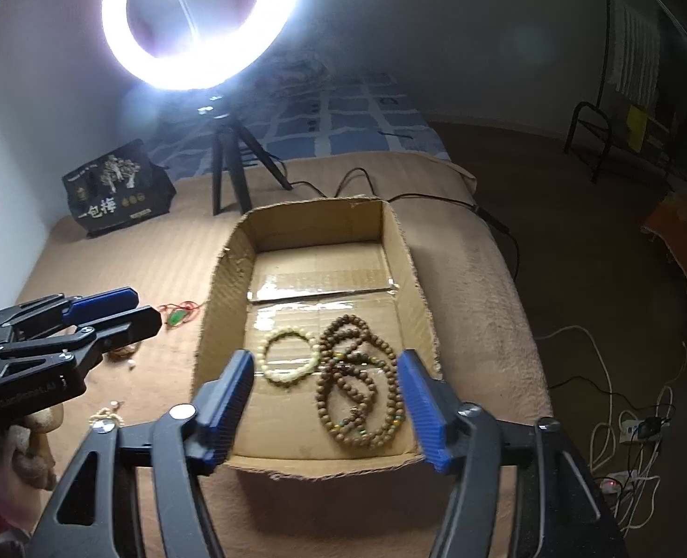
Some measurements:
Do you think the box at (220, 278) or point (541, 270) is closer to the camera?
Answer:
the box at (220, 278)
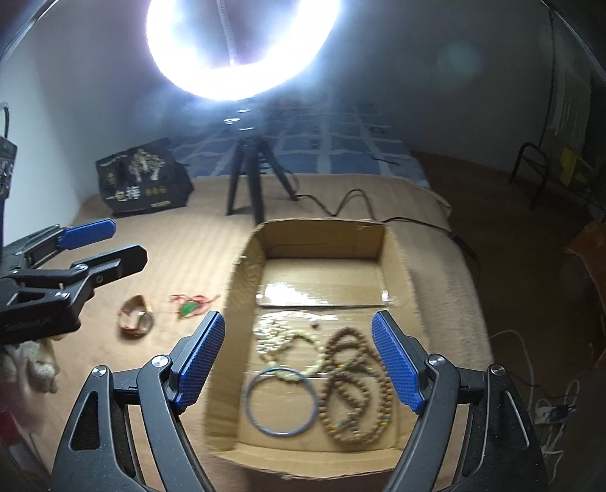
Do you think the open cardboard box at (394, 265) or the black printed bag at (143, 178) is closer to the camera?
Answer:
the open cardboard box
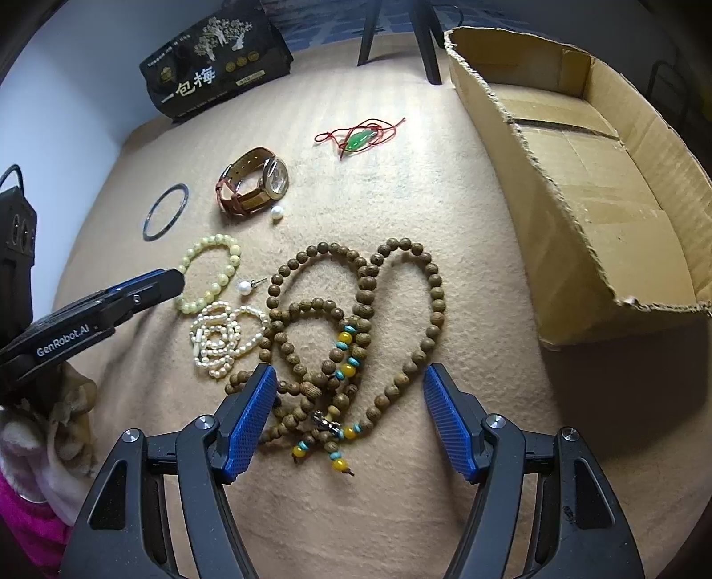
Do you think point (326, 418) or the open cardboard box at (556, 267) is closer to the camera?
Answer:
the open cardboard box at (556, 267)
